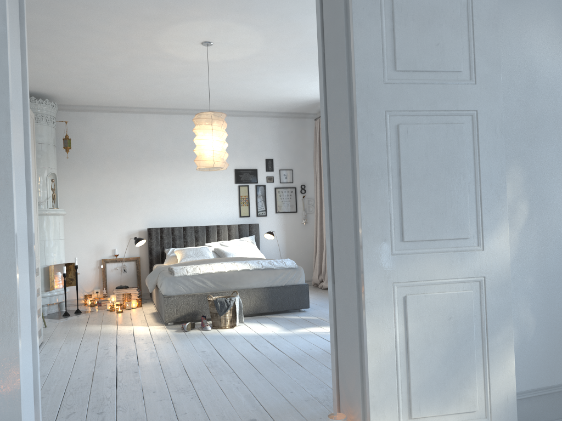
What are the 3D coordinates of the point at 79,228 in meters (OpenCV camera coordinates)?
(-2.86, 0.13, 6.91)

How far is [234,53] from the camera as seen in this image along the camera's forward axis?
506 cm

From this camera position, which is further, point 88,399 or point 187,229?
point 187,229

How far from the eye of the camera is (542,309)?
2389 mm

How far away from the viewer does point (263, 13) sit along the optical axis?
4.12 meters

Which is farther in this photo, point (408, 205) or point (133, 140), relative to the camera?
point (133, 140)

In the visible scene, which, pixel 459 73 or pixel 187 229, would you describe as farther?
pixel 187 229

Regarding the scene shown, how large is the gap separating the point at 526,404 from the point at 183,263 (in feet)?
14.5

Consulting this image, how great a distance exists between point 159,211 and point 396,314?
226 inches

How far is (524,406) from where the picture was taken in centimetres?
232

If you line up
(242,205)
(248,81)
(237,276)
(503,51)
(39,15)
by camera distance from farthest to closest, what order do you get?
(242,205) > (248,81) > (237,276) > (39,15) > (503,51)

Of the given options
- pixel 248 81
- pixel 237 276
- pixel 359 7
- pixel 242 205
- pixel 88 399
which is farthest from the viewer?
pixel 242 205

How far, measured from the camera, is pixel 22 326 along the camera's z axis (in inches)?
67.0

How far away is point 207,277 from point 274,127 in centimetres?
342

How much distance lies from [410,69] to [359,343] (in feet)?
3.87

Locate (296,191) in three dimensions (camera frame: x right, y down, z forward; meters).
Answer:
(0.26, -0.46, 7.96)

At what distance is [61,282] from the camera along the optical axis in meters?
6.38

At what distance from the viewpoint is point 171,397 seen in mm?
2974

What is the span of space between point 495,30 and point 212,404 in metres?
2.43

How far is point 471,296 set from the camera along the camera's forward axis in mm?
2080

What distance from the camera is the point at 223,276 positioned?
5325 millimetres

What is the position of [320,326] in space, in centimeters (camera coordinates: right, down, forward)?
(39, 106, 478)

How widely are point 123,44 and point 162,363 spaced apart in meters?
3.00
